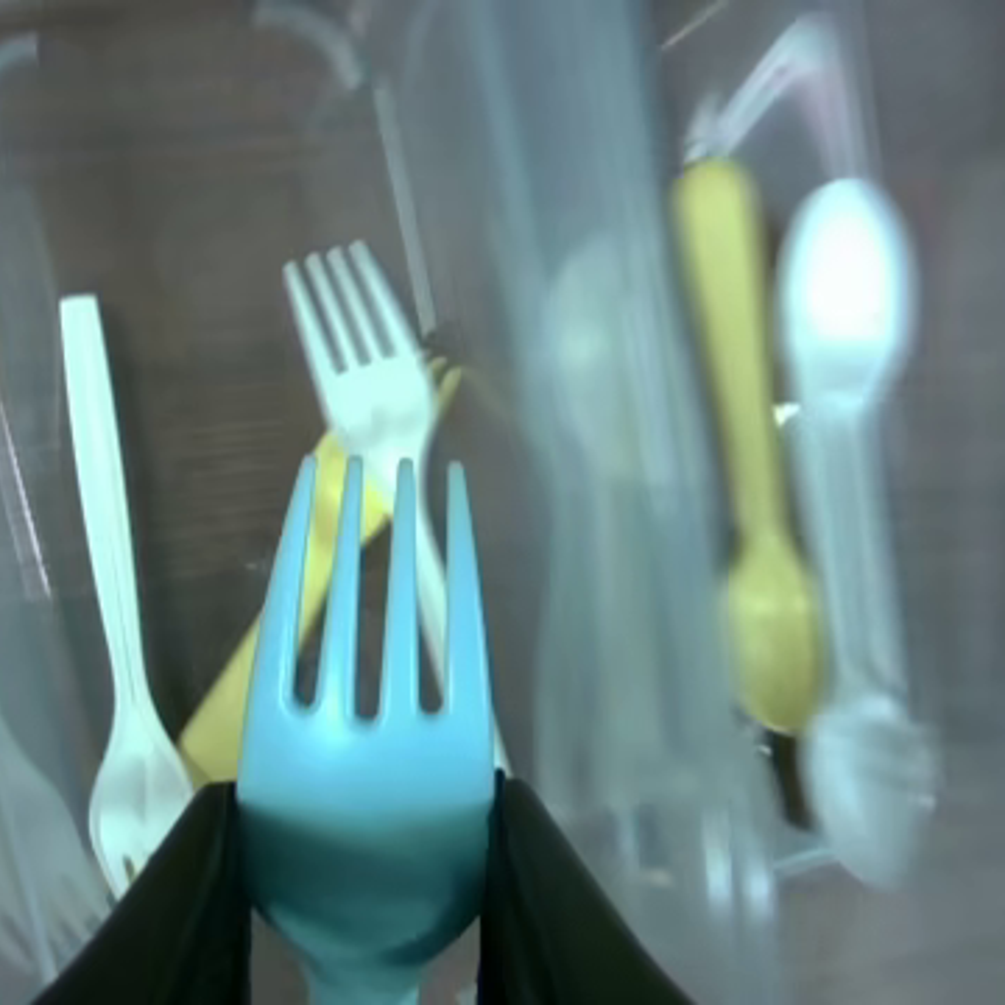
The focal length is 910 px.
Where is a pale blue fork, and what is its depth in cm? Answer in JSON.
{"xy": [367, 791], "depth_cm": 8.8}
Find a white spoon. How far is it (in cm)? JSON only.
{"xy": [869, 769], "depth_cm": 28.3}
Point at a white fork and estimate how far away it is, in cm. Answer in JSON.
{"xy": [361, 347], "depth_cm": 24.0}
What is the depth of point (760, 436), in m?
0.249
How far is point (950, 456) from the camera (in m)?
0.279
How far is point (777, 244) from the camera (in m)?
0.262
